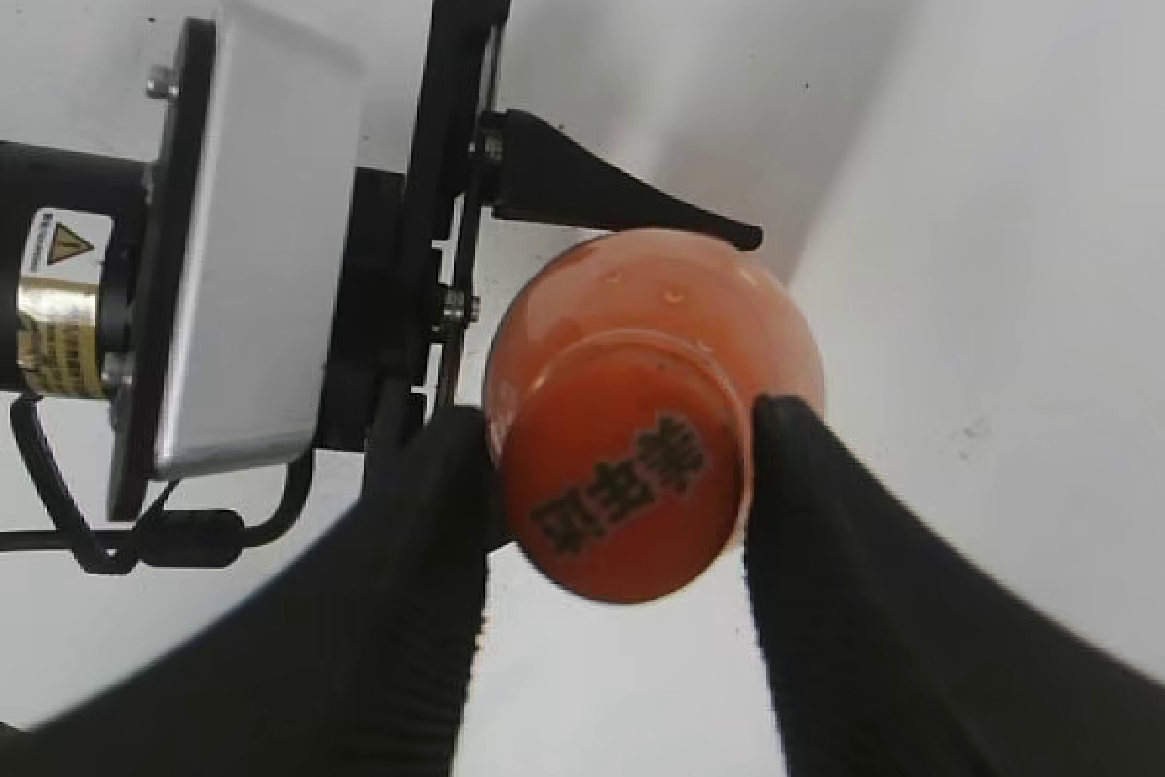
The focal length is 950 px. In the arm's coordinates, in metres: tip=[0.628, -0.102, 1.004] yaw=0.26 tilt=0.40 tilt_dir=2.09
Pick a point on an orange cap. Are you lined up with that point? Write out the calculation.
Orange cap: at (620, 464)
Spot straight below the gripper: (618, 478)
Offset right in the image ≈ 0.001 m
Offset up in the image ≈ 0.004 m
Image right, in the arm's axes = (cos(yaw), sin(yaw)) = (cos(0.26), sin(0.26)) = (0.966, 0.257)
Image up, in the arm's axes = (-sin(yaw), cos(yaw)) = (-0.257, 0.966)
Move = offset right × image right + offset up × image up = 0.001 × (0.966, 0.257) + 0.004 × (-0.257, 0.966) = (0.000, 0.004) m
New position = tip + move = (0.628, -0.102) + (0.000, 0.004) = (0.628, -0.098) m
Length of the move = √(0.000² + 0.004²) = 0.004 m
Lined up (within 0.02 m)? 0.004 < 0.02, so yes
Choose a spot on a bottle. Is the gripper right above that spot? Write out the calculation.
Bottle: at (634, 353)
Spot straight below the gripper: (618, 478)
Offset right in the image ≈ 0.002 m
Offset up in the image ≈ 0.017 m
Image right, in the arm's axes = (cos(yaw), sin(yaw)) = (cos(0.26), sin(0.26)) = (0.966, 0.257)
Image up, in the arm's axes = (-sin(yaw), cos(yaw)) = (-0.257, 0.966)
Move = offset right × image right + offset up × image up = 0.002 × (0.966, 0.257) + 0.017 × (-0.257, 0.966) = (-0.002, 0.017) m
New position = tip + move = (0.628, -0.102) + (-0.002, 0.017) = (0.626, -0.085) m
Length of the move = √((-0.002)² + 0.017²) = 0.017 m
Lined up (within 0.02 m)? 0.017 < 0.02, so yes
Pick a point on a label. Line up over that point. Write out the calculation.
Label: at (63, 259)
Spot straight below the gripper: (618, 478)
Offset right in the image ≈ -0.125 m
Offset up in the image ≈ 0.027 m
Image right, in the arm's axes = (cos(yaw), sin(yaw)) = (cos(0.26), sin(0.26)) = (0.966, 0.257)
Image up, in the arm's axes = (-sin(yaw), cos(yaw)) = (-0.257, 0.966)
Move = offset right × image right + offset up × image up = -0.125 × (0.966, 0.257) + 0.027 × (-0.257, 0.966) = (-0.128, -0.006) m
New position = tip + move = (0.628, -0.102) + (-0.128, -0.006) = (0.500, -0.108) m
Length of the move = √((-0.128)² + (-0.006)²) = 0.128 m
Lined up before moving (within 0.02 m)? 0.128 ≥ 0.02, so no
